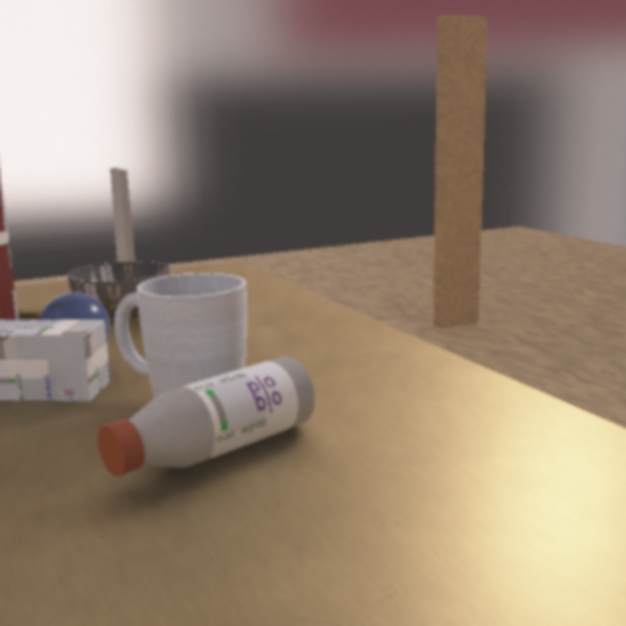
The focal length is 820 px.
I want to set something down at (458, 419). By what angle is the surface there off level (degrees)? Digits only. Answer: 0
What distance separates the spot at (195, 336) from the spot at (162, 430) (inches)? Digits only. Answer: 3.8
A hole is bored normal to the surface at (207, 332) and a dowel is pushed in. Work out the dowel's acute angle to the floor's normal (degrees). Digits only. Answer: 87
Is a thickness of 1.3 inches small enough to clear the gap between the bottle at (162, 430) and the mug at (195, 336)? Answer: no
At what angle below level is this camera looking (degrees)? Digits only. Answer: 15
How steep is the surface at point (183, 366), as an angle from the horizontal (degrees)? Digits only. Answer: 85
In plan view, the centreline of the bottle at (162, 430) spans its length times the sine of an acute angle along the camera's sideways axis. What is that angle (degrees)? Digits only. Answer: 47
